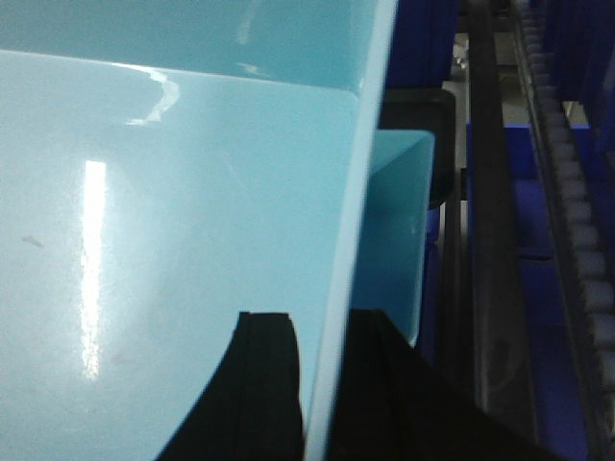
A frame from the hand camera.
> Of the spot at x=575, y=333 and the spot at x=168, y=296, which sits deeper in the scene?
Of the spot at x=575, y=333 and the spot at x=168, y=296, the one farther from the camera is the spot at x=575, y=333.
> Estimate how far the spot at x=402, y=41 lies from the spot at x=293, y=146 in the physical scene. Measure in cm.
The Euclidean distance from the spot at x=293, y=146 to the spot at x=402, y=41 measures 46.2 cm.
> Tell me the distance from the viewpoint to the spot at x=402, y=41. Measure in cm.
The picture puts the spot at x=402, y=41 at a depth of 60.9 cm.
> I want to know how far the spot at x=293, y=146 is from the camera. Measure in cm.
By my estimate, the spot at x=293, y=146 is 20.7 cm from the camera.
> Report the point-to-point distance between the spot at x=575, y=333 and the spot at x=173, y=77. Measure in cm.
As the crow flies, the spot at x=575, y=333 to the spot at x=173, y=77 is 37.7 cm.
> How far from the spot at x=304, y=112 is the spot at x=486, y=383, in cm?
Measured point to point, the spot at x=486, y=383 and the spot at x=304, y=112 are 24.1 cm apart.
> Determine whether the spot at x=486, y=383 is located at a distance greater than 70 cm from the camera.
no
